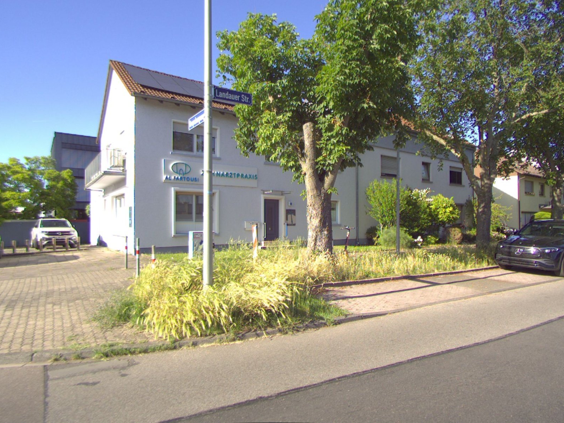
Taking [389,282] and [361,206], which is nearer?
[389,282]

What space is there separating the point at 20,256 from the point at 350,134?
13819 millimetres

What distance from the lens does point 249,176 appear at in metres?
16.6

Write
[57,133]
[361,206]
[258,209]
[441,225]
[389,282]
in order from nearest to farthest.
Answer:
[389,282], [258,209], [361,206], [441,225], [57,133]

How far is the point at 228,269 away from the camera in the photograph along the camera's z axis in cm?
688

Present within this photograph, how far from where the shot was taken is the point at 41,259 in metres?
12.1

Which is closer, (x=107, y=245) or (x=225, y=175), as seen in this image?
(x=225, y=175)

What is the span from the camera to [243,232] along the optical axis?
16374 mm

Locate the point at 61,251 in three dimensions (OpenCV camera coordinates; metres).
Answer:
(-9.69, 1.68, 15.14)

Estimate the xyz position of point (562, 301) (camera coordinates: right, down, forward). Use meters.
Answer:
(5.23, 1.61, 6.52)

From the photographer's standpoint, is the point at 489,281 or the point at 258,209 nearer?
the point at 489,281

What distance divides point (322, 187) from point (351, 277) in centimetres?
231

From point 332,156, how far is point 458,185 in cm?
2326

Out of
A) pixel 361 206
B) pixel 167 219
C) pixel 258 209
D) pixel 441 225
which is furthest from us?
pixel 441 225

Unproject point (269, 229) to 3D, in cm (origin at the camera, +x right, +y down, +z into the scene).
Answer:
(-63, 88, 1754)

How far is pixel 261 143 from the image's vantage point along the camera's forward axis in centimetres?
935

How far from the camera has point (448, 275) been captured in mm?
9775

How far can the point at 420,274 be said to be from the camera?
9.78m

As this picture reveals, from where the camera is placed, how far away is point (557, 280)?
29.2 feet

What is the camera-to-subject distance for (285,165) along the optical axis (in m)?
10.2

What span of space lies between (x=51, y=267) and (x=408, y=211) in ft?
57.9

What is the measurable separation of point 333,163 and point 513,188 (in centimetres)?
3279

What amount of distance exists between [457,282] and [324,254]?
337 centimetres
